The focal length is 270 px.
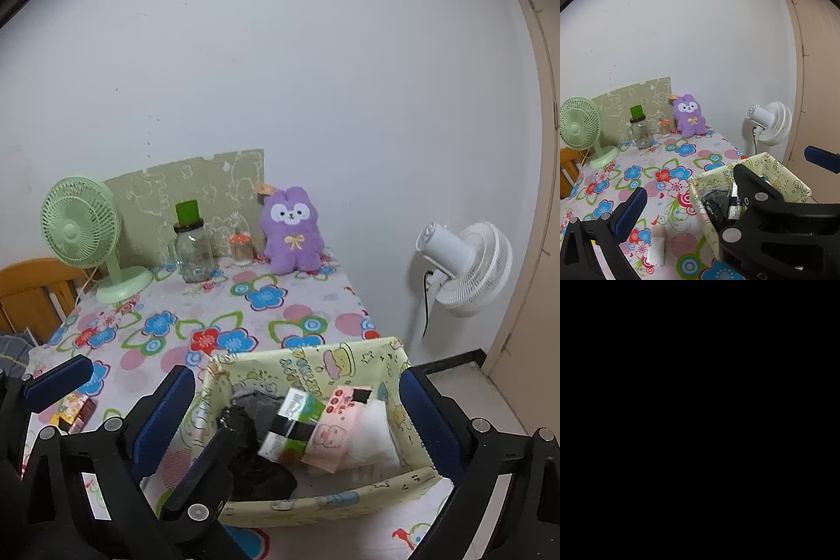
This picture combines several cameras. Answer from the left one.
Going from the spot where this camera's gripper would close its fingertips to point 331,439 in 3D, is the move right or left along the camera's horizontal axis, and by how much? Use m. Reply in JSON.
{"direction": "right", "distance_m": 0.035}

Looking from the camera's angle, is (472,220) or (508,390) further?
(508,390)

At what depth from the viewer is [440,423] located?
0.066 meters

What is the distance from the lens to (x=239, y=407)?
22.7 cm

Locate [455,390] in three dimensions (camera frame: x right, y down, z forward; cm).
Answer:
(83.6, 52.1, 99.0)

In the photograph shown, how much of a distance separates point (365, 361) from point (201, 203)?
573 mm

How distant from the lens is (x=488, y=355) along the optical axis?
38.91 inches

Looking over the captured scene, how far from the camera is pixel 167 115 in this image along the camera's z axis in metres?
0.534

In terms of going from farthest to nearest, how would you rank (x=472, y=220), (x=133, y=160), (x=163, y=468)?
1. (x=472, y=220)
2. (x=133, y=160)
3. (x=163, y=468)

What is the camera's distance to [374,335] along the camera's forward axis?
1.303ft

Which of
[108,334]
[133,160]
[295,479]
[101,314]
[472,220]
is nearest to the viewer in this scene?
[295,479]

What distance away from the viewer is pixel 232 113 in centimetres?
55.3

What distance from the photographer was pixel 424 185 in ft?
2.177

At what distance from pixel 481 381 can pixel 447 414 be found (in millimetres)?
1407

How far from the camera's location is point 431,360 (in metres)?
1.039

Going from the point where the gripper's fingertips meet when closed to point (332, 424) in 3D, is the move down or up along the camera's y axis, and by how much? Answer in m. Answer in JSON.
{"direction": "down", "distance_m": 0.089}

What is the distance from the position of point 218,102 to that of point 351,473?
741mm

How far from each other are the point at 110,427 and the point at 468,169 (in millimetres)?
953

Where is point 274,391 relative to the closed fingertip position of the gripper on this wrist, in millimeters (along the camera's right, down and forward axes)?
(-15, 73, 138)

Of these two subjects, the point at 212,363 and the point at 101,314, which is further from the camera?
the point at 101,314

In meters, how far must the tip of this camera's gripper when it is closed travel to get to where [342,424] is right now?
0.129

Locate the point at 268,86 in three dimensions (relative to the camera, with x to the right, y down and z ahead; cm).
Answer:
(-3.4, -47.5, 52.4)

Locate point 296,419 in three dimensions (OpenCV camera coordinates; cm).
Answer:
(1.2, 12.0, 20.6)

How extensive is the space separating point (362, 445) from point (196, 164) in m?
0.667

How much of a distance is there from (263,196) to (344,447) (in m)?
0.584

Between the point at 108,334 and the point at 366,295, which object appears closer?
the point at 108,334

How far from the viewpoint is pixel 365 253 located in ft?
2.484
